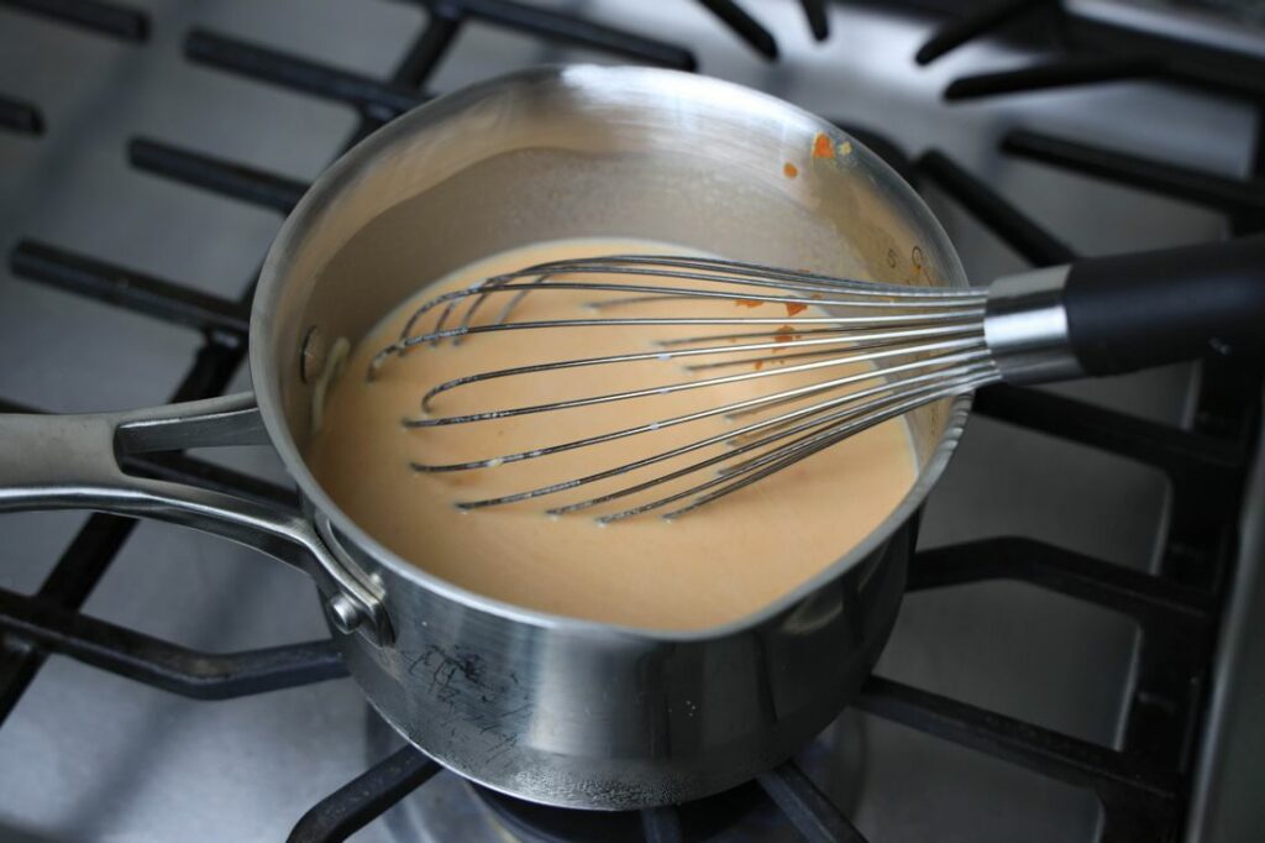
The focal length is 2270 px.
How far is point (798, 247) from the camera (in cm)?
58.2
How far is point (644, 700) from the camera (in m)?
0.44
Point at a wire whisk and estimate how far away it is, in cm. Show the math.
Pixel: (772, 418)
Edges: (372, 377), (990, 357)
Size in the image = √((990 − 372)² + (377 − 357)²) = 618 px
Real size ≈ 14.0 cm
Distance = focal length × real size ÷ size in the image = 2270 × 14.0 ÷ 618 = 51.4 cm
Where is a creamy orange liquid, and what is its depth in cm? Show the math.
Pixel: (576, 544)
Edges: (323, 413), (880, 519)
Size in the image = √((880 − 323)² + (519 − 413)²) = 567 px
Real size ≈ 13.5 cm
Distance = focal length × real size ÷ size in the image = 2270 × 13.5 ÷ 567 = 54.0 cm
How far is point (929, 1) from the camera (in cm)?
65.7
